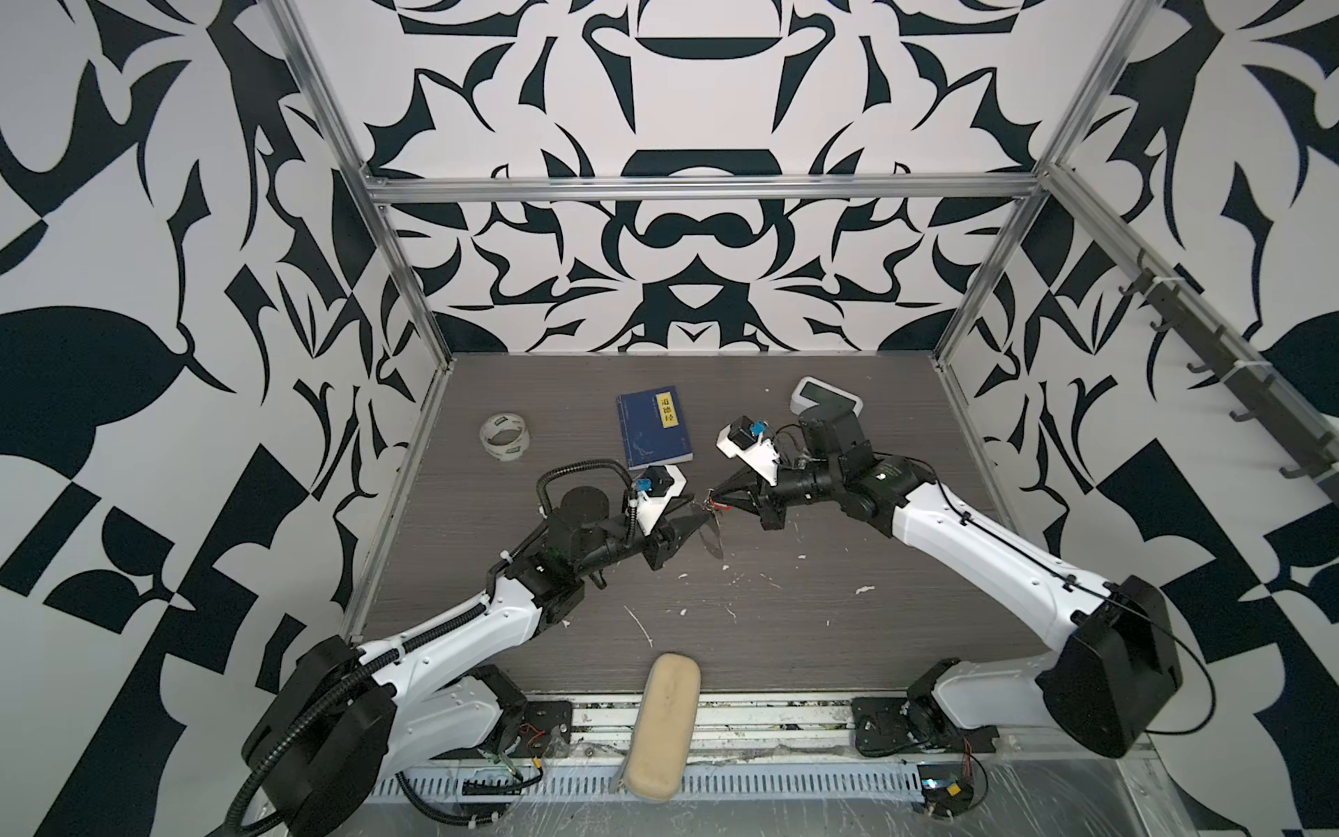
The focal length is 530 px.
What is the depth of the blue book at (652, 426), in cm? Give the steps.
Physical span ≈ 12.6 cm
Edge pixels: (622, 431), (683, 422)
Apparent span = √((683 − 622)² + (431 − 422)²) = 62 px
Distance from the camera = focal length × physical span / apparent span = 530 × 12.6 / 62 = 107.7 cm
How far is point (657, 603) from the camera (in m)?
0.880
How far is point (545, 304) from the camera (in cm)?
116.1
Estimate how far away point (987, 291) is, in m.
1.104
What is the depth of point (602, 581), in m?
0.729
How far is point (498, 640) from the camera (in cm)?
55.5
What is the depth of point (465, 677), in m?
0.648
